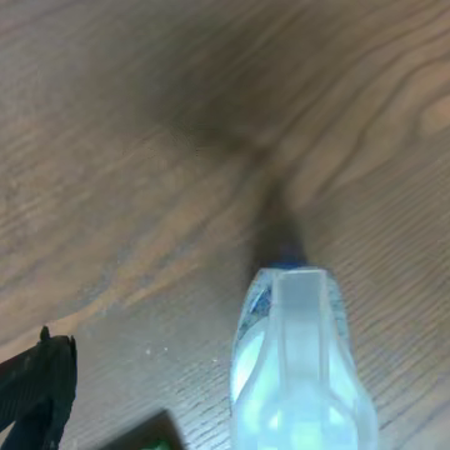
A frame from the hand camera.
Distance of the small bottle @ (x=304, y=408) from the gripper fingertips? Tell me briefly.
From the fingertips, the distance to the small bottle @ (x=304, y=408) comes to 11 millimetres.
